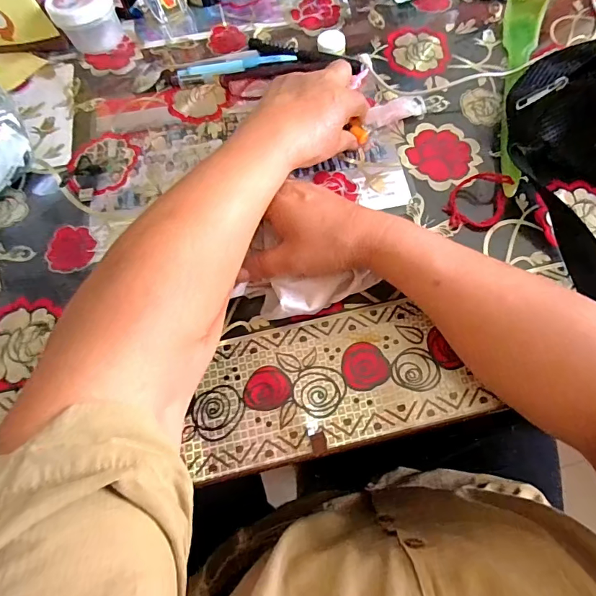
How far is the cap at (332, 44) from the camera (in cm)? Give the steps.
Edge pixels: (316, 42), (345, 42)
Real size ≈ 3.3 cm
Size in pixels = 345 − 316 = 29 px
Focal length ≈ 420 px
Depth = focal length × real size ÷ size in pixels = 420 × 3.3 ÷ 29 = 47.8 cm
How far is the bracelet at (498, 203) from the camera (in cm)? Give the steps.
Edge pixels: (445, 206), (506, 206)
Real size ≈ 5.5 cm
Size in pixels = 506 − 445 = 61 px
Depth = focal length × real size ÷ size in pixels = 420 × 5.5 ÷ 61 = 37.9 cm
